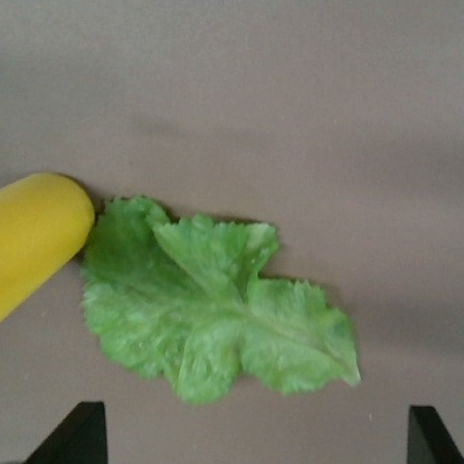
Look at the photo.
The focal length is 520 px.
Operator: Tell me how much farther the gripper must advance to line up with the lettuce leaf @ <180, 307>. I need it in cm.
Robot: 12.6
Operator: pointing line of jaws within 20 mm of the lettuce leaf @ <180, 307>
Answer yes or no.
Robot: no
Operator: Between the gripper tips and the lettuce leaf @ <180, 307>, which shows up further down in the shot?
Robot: the gripper tips
